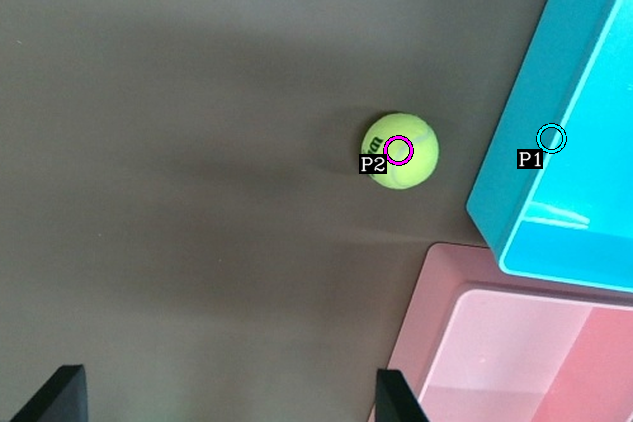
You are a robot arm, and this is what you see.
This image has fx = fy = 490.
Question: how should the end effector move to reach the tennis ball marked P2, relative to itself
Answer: 12.3 cm right; 7.4 cm up; 25.9 cm forward.

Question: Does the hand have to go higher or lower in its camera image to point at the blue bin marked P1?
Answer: Up.

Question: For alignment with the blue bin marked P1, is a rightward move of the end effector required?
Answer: Yes.

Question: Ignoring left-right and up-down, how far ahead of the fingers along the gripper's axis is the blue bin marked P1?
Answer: ~22.4 cm.

